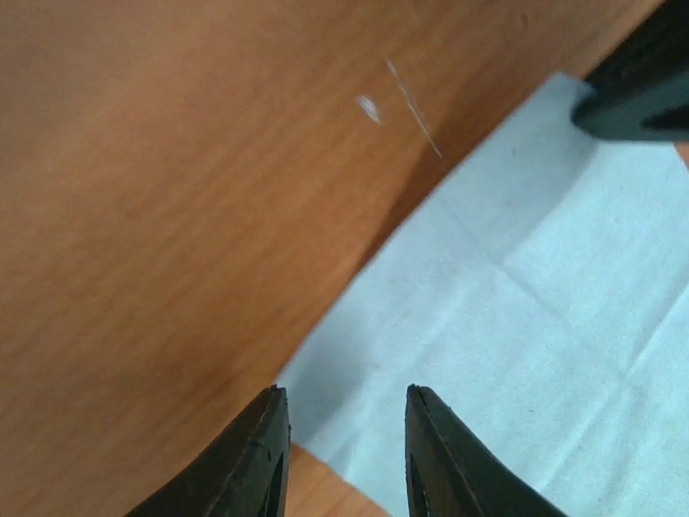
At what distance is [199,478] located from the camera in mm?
57

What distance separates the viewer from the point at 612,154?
12.8 centimetres

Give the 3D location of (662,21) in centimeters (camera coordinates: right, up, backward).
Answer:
(6.5, 4.8, -8.5)

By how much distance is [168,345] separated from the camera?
0.11 m

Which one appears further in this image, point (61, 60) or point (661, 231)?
point (661, 231)

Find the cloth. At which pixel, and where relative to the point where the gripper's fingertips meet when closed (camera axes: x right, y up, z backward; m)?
[517,324], offset (0.050, 0.016, -0.027)

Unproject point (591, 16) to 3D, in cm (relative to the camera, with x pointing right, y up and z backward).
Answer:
(7.6, 7.4, -12.7)

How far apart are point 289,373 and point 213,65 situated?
8.4cm

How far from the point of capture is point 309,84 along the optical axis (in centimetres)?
11.4

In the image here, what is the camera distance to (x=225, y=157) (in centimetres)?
11.0

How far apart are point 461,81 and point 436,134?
17 millimetres

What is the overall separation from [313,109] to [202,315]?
0.204 feet

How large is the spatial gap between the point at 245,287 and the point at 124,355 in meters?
0.04

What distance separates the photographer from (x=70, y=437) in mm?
104

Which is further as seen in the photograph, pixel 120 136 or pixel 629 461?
pixel 629 461

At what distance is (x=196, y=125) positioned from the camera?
10.9 centimetres

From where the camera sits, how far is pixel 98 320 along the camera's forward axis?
0.346ft
